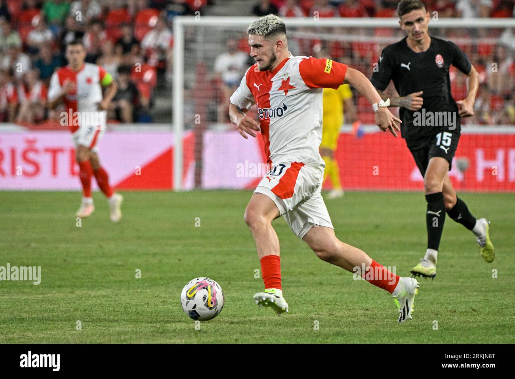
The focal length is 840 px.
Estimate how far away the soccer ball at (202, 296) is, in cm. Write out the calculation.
Edge pixels: (202, 277), (202, 321)
Actual span ≈ 29.8 cm
Span in pixels = 321 - 277 = 44 px
Distance = focal length × actual span / span in pixels = 840 × 29.8 / 44 = 568.9 cm
